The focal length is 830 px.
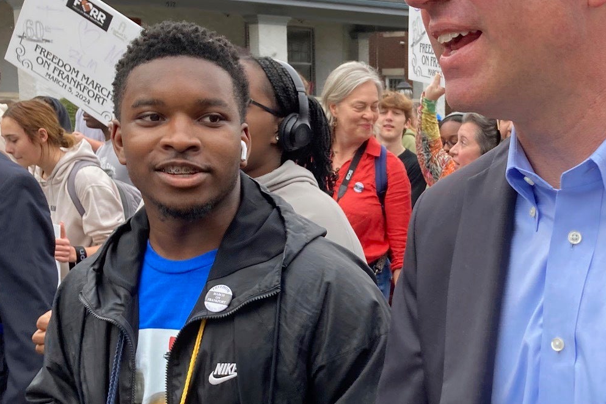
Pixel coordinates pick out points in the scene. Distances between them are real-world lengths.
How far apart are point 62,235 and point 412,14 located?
15.2ft

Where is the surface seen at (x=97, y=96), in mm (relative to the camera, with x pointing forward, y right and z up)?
(5480, -1291, 665)

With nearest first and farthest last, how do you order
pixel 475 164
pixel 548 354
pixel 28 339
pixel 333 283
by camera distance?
pixel 548 354 → pixel 475 164 → pixel 333 283 → pixel 28 339

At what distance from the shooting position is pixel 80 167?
5.41 meters

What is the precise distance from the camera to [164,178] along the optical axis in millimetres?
2206

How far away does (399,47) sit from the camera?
80.4ft

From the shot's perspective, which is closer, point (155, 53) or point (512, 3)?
point (512, 3)

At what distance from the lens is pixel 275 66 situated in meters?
3.26

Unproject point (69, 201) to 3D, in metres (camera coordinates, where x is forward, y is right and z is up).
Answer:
(5.39, -1.44, 0.00)

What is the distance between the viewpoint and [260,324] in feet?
6.69

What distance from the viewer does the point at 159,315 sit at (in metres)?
2.19

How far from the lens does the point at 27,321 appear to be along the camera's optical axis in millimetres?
3570

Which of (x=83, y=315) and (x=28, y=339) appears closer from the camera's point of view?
(x=83, y=315)

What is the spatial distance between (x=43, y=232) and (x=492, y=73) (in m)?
2.78

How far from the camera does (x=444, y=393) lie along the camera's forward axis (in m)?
1.46

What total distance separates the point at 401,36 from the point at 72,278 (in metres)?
23.0

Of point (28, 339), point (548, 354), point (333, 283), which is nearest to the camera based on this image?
point (548, 354)

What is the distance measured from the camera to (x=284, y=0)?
745 inches

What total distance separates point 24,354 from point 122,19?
2.55 m

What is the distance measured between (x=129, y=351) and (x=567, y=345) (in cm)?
121

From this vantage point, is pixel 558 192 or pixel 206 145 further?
pixel 206 145

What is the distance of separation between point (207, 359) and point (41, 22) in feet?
13.3

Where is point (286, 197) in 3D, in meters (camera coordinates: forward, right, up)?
(3.15, -0.06, 0.02)
